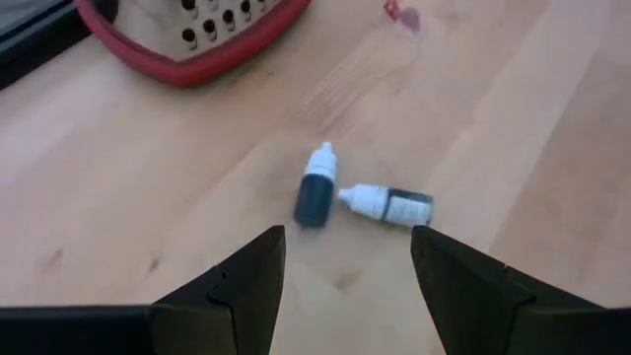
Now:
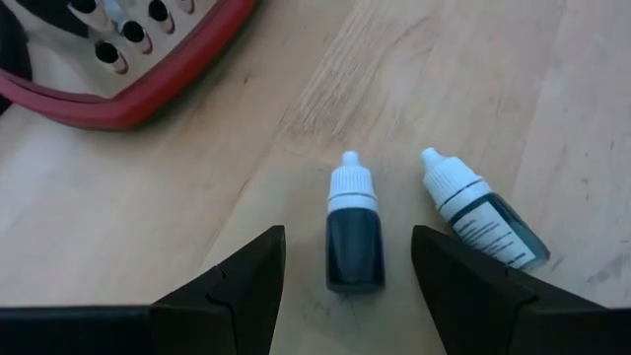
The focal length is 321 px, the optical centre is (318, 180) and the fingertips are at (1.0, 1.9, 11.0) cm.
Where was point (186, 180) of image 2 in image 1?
[208, 135]
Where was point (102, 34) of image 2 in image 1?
[190, 23]
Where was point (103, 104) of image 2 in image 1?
[169, 64]
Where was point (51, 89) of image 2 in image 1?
[130, 40]
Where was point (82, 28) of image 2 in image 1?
[180, 16]
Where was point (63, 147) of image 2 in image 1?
[117, 86]
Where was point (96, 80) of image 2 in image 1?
[172, 48]
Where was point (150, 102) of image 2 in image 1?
[201, 72]
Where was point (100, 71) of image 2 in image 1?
[178, 43]
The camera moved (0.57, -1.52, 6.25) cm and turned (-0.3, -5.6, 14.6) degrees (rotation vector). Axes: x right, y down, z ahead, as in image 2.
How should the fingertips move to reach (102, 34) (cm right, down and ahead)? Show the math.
In image 1: (190, 23)
Lens distortion: small
With the camera's turn undone = (190, 23) rotated by (0.3, 5.6, -14.6) degrees = (191, 59)
Parallax in x = 191 - 102 = 89 px
Pixels from centre = 191 - 318 = -127 px
Depth = (focal length × move right - pixels from centre × move ahead) / parallax = (321 × 0.57 - (-127) × 6.25) / 89 = (182.97 - (-793.75)) / 89 = 976.72 / 89 = 11.0 cm
Right of the camera = (x - centre x) × depth / focal length = (102 - 318) × 11.0 / 321 = -7.4 cm
Down from the camera = (y - centre y) × depth / focal length = (34 - 180) × 11.0 / 321 = -5.0 cm
From the fingertips = (right, down, depth) - fingertips = (-7.4, -5.0, 11.0) - (1.0, 1.9, 11.0) = (-8.4, -6.9, 0.0) cm
Is that point where the fingertips would close? no
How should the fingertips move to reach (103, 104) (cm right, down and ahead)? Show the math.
In image 1: (169, 64)
Lens distortion: small
With the camera's turn undone = (169, 64) rotated by (0.3, 5.6, -14.6) degrees = (182, 103)
Parallax in x = 182 - 103 = 79 px
Pixels from centre = 182 - 318 = -136 px
Depth = (focal length × move right - pixels from centre × move ahead) / parallax = (321 × 0.57 - (-136) × 6.25) / 79 = (182.97 - (-850)) / 79 = 1032.97 / 79 = 13.1 cm
Right of the camera ≈ -8.9 cm
Down from the camera ≈ -3.2 cm
From the fingertips = (right, down, depth) - fingertips = (-8.9, -3.2, 13.1) - (1.0, 1.9, 11.0) = (-9.9, -5.1, 2.1) cm
Is that point where the fingertips would close? no
